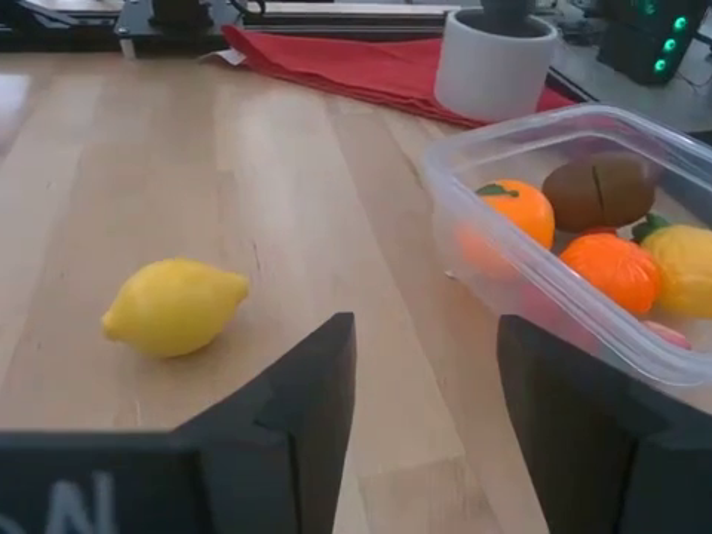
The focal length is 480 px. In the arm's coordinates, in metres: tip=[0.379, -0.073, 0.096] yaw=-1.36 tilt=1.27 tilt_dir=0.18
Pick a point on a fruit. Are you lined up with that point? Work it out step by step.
Fruit: at (177, 301)
Where the gripper would land if it went straight down: below the picture
Gap right in the picture ≈ -0.091 m
Gap up in the picture ≈ 0.078 m
Picture right, in the arm's axes = (cos(yaw), sin(yaw)) = (cos(-1.36), sin(-1.36)) = (0.209, -0.978)
Picture up, in the arm's axes = (-sin(yaw), cos(yaw)) = (0.978, 0.209)
Move = gap right × picture right + gap up × picture up = -0.091 × (0.209, -0.978) + 0.078 × (0.978, 0.209) = (0.057, 0.105) m
Target = tip + move = (0.379, -0.073) + (0.057, 0.105) = (0.436, 0.032) m
Length of the move = √(0.057² + 0.105²) = 0.119 m
Lined up (within 0.02 m)? 0.119 ≥ 0.02, so no
